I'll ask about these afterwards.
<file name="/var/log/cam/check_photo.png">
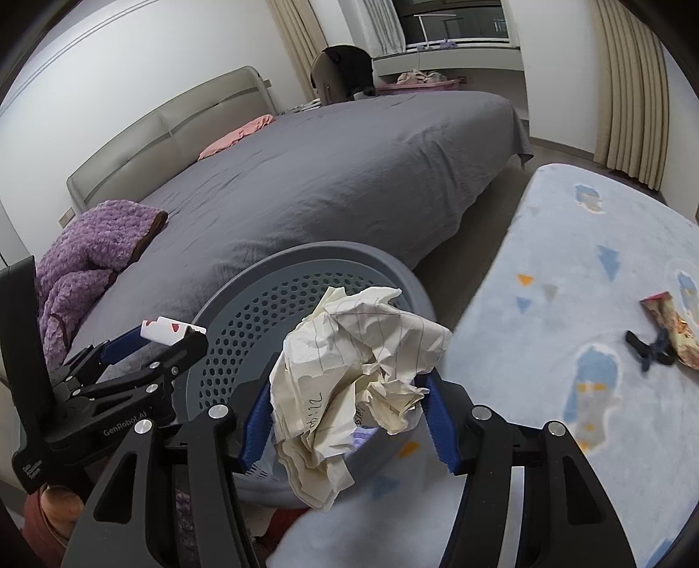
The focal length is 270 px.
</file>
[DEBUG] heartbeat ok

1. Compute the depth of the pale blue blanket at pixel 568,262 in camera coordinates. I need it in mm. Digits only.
202
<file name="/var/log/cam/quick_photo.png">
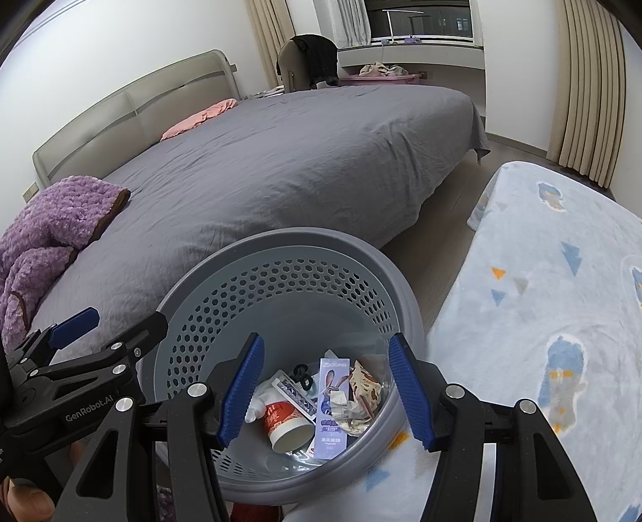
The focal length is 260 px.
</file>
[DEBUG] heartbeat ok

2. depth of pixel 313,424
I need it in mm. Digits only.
323
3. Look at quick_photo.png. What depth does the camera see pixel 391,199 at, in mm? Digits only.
580
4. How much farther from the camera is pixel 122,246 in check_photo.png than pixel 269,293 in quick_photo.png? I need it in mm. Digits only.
149
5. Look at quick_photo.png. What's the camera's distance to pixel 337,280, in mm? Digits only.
294
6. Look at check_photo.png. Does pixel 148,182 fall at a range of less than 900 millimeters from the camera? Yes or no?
no
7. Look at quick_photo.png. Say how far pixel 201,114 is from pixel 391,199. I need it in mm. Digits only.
1846
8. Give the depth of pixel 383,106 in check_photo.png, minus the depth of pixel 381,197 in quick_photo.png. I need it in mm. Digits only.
280
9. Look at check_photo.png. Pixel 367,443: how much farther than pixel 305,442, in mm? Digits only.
48
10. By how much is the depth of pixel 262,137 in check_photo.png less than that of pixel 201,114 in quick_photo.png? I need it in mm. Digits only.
475
